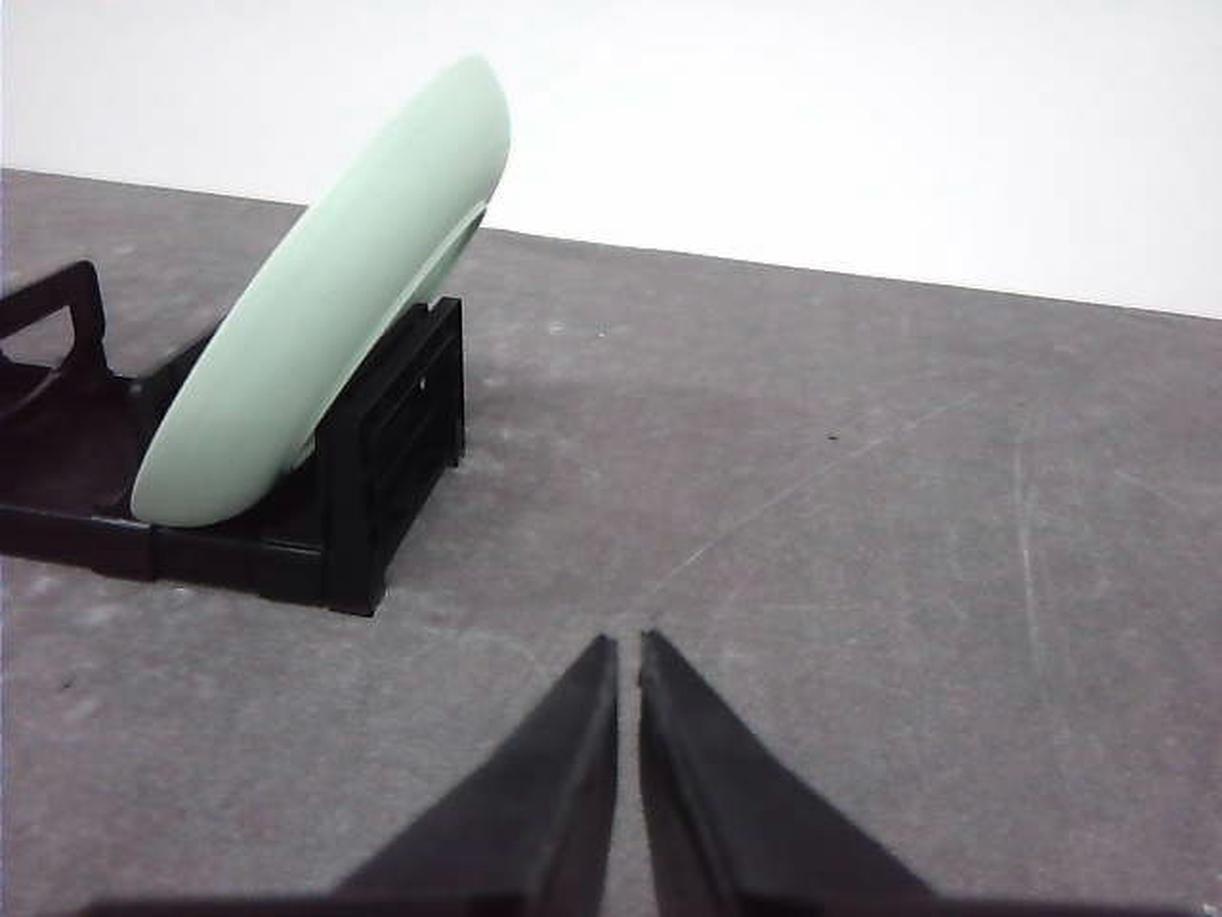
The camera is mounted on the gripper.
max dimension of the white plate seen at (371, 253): 6.9 inches.
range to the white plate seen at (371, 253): 9.3 inches.
